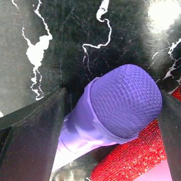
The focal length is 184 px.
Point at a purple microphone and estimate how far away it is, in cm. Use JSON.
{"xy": [125, 99], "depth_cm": 11.0}
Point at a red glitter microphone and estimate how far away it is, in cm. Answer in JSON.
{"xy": [130, 160], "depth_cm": 17.3}
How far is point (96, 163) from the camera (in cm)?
23.7
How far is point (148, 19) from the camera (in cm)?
11.6
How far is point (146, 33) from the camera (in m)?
0.123
